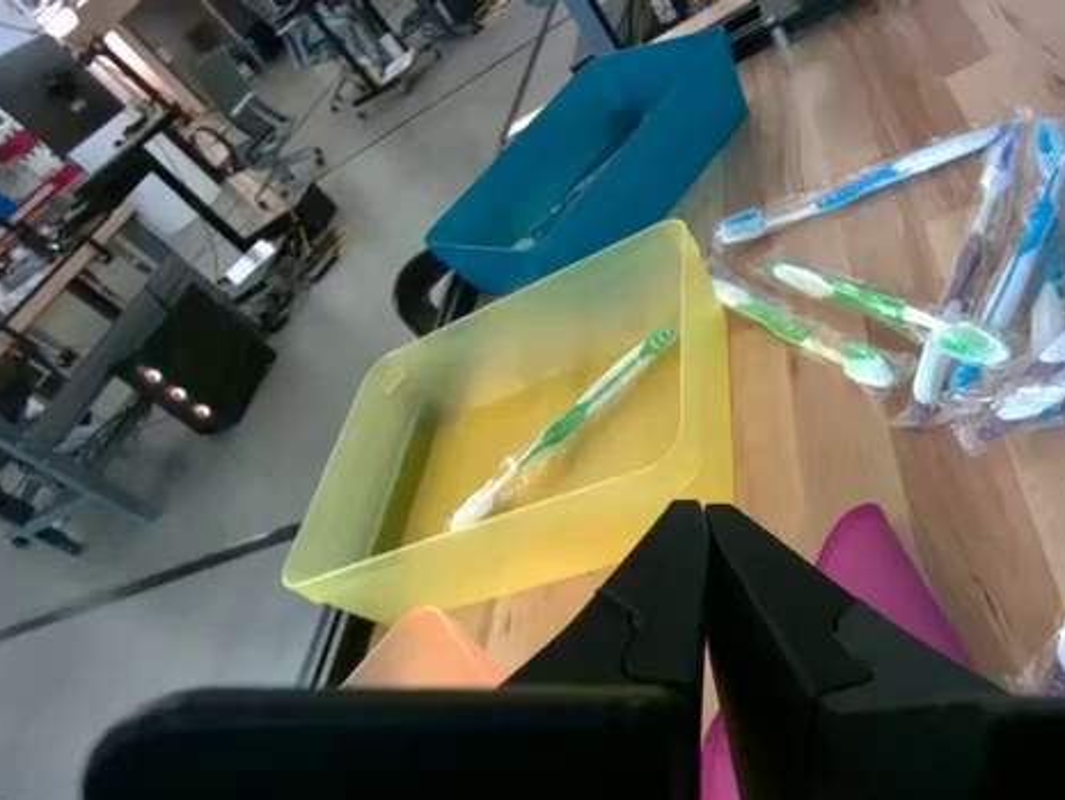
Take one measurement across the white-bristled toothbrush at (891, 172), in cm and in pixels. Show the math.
True size ≈ 18.5 cm
Edge pixels: (716, 236), (1002, 132)
Size in the image = √((1002 - 716)² + (236 - 132)²) = 304 px
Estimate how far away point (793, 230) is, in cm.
49.5
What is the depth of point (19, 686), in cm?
287.2
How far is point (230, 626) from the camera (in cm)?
235.9
